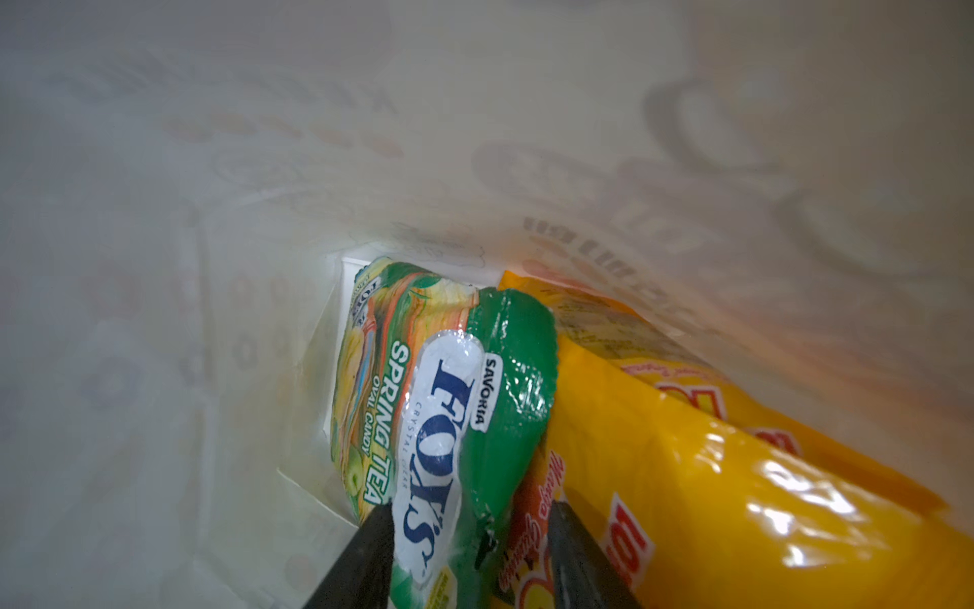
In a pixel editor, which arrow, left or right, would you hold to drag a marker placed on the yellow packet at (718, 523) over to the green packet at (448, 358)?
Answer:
left
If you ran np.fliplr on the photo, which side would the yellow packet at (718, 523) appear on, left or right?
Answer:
left
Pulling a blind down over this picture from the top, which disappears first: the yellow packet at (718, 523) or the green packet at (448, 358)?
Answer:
the green packet
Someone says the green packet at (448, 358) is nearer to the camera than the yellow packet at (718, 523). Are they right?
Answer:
no
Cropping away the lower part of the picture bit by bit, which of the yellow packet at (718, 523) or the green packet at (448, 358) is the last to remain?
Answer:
the green packet
